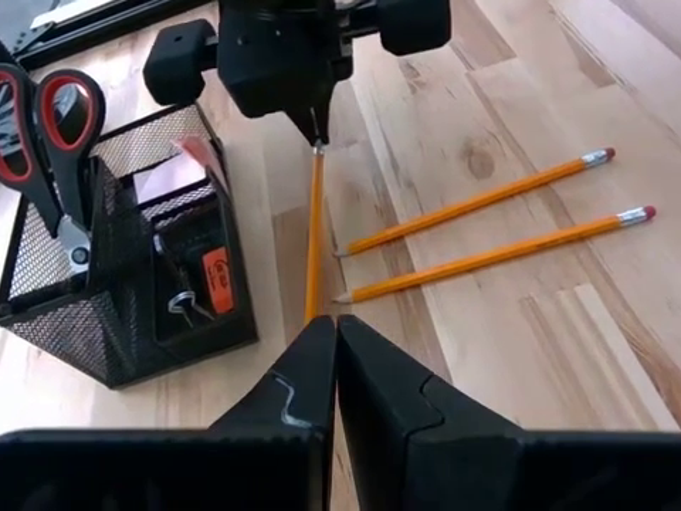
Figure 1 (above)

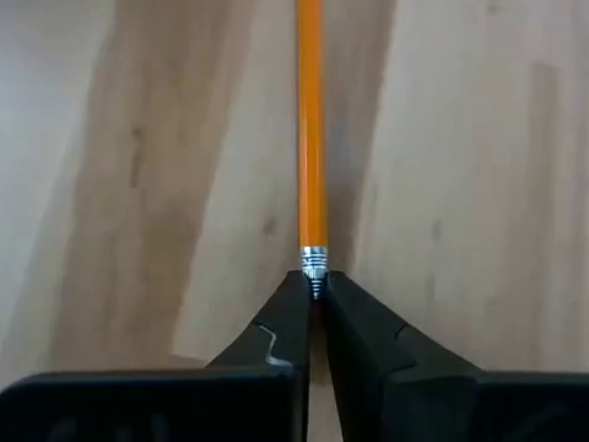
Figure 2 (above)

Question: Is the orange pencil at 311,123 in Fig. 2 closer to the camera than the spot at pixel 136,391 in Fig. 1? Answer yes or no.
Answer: yes

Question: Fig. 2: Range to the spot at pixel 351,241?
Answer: 11.8 centimetres

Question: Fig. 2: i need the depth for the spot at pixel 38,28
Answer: 12.2 centimetres

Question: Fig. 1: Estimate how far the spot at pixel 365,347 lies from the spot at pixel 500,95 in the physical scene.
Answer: 33.3 centimetres

